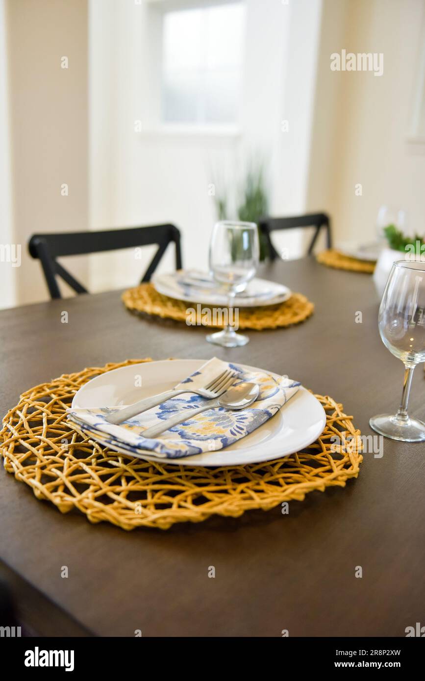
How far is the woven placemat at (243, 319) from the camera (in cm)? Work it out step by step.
Opposite edges: (123, 302), (311, 316)
Physical size ≈ 38.8 cm
Size in pixels = √((311 − 123)² + (316 − 302)²) = 189 px
Focal length ≈ 570 px
Depth = focal length × physical size ÷ size in pixels = 570 × 38.8 ÷ 189 = 117.0 cm
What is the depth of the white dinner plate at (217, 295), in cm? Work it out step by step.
Opposite edges: (151, 283), (290, 297)
Physical size ≈ 30.9 cm
Size in pixels = √((290 − 151)² + (297 − 283)²) = 140 px
Depth = focal length × physical size ÷ size in pixels = 570 × 30.9 ÷ 140 = 125.8 cm
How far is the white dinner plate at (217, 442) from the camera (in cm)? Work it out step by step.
Opposite edges: (73, 398), (322, 430)
Physical size ≈ 28.7 cm
Size in pixels = √((322 − 73)² + (430 − 398)²) = 251 px
Depth = focal length × physical size ÷ size in pixels = 570 × 28.7 ÷ 251 = 65.2 cm
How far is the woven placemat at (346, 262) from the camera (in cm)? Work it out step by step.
Opposite edges: (317, 255), (374, 269)
Physical size ≈ 18.2 cm
Size in pixels = √((374 − 317)² + (269 − 255)²) = 59 px
Depth = focal length × physical size ÷ size in pixels = 570 × 18.2 ÷ 59 = 175.8 cm
